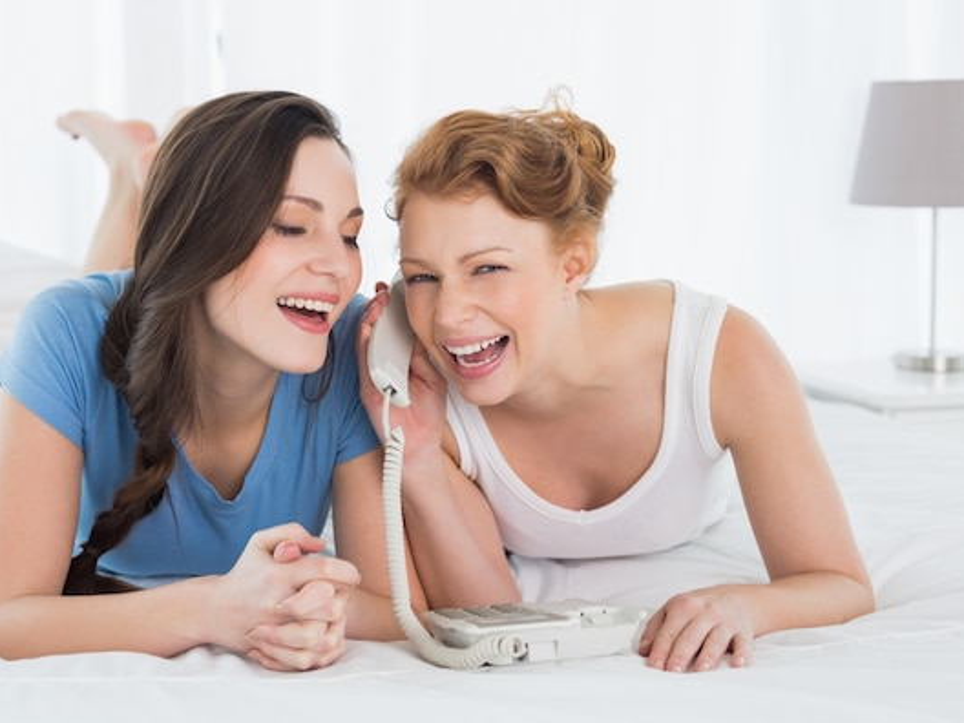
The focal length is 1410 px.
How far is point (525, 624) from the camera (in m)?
1.396
